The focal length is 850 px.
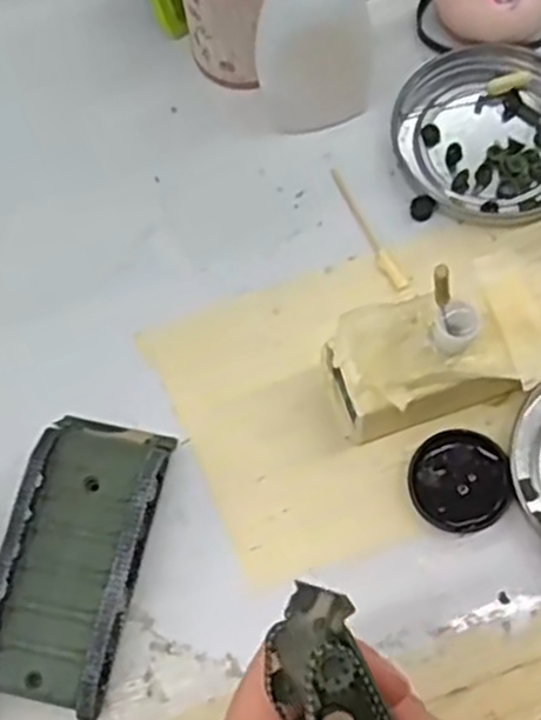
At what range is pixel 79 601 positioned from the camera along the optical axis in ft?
0.908

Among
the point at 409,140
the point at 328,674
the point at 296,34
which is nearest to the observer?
the point at 328,674

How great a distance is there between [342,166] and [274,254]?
0.047 meters

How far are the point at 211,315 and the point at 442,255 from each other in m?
0.093

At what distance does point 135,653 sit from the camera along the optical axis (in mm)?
280

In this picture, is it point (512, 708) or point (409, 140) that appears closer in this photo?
point (512, 708)

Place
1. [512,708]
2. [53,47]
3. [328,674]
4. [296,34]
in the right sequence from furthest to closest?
[53,47] > [296,34] > [512,708] > [328,674]

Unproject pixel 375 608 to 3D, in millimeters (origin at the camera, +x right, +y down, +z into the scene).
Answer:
(36, 85, 281)

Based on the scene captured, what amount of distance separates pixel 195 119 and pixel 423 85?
0.311ft

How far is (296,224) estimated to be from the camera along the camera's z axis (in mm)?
342

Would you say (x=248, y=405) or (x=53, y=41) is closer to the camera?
(x=248, y=405)

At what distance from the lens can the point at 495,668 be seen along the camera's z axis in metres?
0.270

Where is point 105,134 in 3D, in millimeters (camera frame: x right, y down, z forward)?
(-67, -92, 362)

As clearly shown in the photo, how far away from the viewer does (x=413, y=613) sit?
0.280m

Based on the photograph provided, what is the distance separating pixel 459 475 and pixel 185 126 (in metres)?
0.183

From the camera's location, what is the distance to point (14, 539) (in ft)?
0.925

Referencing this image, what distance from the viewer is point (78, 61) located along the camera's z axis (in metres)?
0.380

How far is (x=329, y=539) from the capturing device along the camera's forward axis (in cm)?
29.2

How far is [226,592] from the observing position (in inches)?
11.21

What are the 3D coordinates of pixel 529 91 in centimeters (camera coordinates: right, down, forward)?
(10.7, -11.0, 35.6)

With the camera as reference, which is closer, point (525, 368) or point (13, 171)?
point (525, 368)
